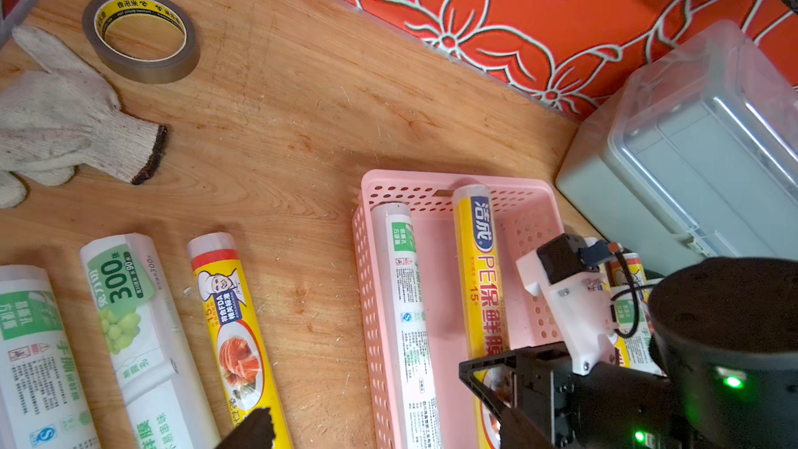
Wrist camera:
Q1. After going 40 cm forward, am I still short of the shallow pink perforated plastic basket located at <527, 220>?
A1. No

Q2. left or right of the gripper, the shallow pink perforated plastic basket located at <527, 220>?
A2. Right

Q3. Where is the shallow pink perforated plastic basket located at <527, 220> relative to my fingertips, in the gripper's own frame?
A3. Right: 19.9 cm, down: 5.2 cm, forward: 31.3 cm

